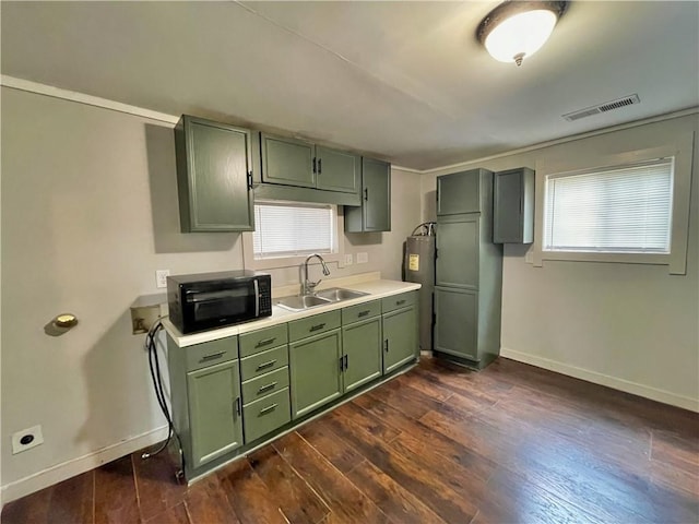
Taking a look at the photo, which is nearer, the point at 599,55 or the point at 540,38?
the point at 540,38

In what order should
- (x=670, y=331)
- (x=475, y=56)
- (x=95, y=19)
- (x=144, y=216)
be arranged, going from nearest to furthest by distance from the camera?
(x=95, y=19) < (x=475, y=56) < (x=144, y=216) < (x=670, y=331)

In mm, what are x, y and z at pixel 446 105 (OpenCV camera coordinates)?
(658, -1067, 2033)

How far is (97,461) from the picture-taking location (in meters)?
1.91

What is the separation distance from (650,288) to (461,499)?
2.33 m

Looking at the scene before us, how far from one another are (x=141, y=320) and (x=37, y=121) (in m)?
1.28

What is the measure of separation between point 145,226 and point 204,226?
40cm

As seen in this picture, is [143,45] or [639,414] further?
[639,414]

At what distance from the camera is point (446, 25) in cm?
126

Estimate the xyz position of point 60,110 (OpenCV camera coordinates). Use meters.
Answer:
(-1.67, -0.87, 1.72)

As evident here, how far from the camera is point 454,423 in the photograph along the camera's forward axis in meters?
2.28

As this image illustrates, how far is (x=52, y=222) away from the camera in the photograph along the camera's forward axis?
1.73m

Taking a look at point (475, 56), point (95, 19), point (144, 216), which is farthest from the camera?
point (144, 216)

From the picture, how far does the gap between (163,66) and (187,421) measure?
1940mm

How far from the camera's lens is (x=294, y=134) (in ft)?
8.35

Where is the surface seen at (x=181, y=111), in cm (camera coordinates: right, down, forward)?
(-114, -102, 203)

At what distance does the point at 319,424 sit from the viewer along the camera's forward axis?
2.31 m

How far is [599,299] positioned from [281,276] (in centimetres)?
292

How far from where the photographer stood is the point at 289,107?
1.99 meters

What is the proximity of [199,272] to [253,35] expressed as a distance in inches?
62.9

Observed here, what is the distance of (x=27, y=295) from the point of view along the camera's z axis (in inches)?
66.3

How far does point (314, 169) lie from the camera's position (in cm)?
258

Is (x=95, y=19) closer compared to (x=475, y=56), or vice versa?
(x=95, y=19)
